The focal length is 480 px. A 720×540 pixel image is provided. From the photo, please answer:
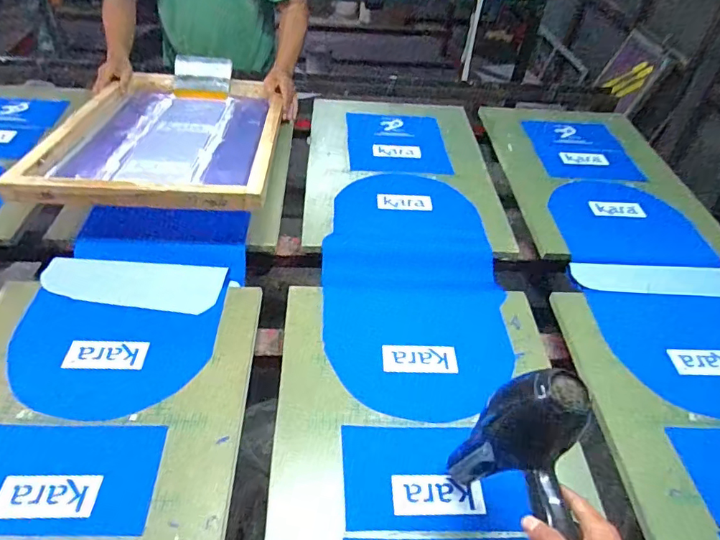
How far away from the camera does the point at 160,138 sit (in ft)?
3.64

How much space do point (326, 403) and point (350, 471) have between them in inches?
4.20

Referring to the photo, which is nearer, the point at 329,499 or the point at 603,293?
the point at 329,499

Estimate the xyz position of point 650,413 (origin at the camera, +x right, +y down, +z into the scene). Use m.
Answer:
(0.446, 0.221, 0.745)

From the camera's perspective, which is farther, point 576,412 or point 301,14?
point 301,14

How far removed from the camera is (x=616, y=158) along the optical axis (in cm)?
123.7

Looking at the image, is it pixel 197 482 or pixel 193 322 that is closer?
pixel 197 482

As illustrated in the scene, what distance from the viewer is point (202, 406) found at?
0.72 meters

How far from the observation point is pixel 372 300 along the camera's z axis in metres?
0.94

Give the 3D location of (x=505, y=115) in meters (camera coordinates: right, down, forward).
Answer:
(0.424, -0.453, 1.418)

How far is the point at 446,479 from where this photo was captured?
0.66m

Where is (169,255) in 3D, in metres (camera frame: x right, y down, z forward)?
(-0.374, -0.029, 0.948)

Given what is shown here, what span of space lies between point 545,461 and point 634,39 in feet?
8.21

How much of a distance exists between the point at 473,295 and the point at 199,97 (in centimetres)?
93.1

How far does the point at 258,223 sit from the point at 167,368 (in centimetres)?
34.3

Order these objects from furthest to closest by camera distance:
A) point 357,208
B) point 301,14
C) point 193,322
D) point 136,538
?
1. point 301,14
2. point 357,208
3. point 193,322
4. point 136,538

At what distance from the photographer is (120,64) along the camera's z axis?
4.185ft

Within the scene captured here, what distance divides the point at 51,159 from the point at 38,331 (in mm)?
365

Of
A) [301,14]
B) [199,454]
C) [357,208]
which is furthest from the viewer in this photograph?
[301,14]

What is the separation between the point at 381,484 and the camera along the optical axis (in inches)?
25.65

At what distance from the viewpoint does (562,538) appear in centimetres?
43.2

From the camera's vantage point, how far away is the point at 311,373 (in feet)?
2.50

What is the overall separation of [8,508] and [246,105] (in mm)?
1026
